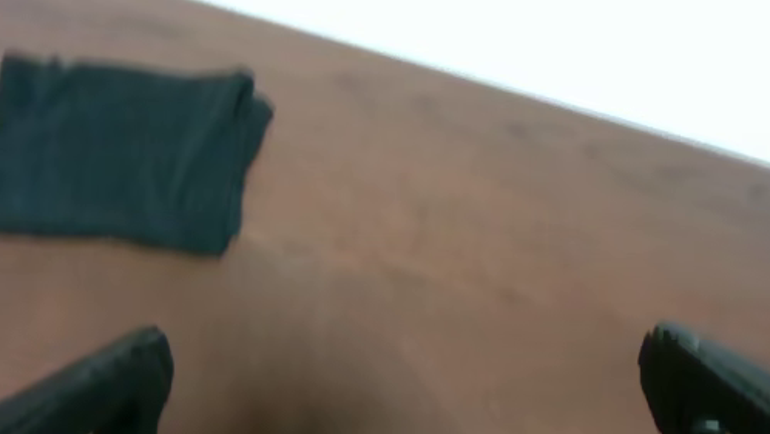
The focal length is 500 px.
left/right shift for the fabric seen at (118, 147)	Left by 19 cm.
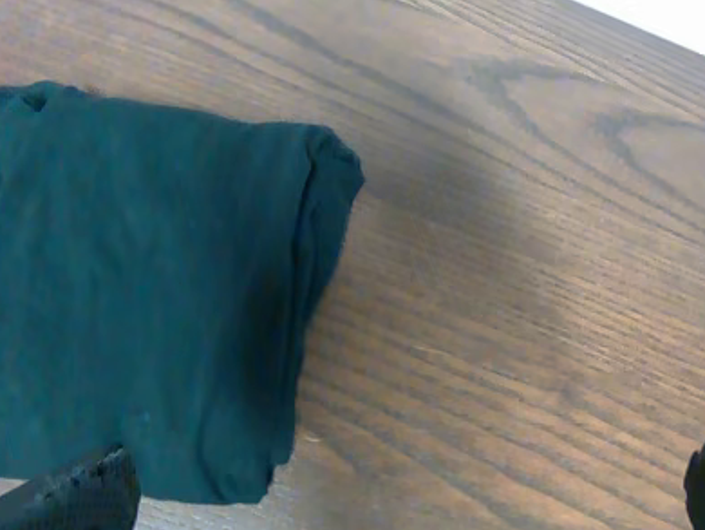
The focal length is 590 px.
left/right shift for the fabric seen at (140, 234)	Left by 13 cm.
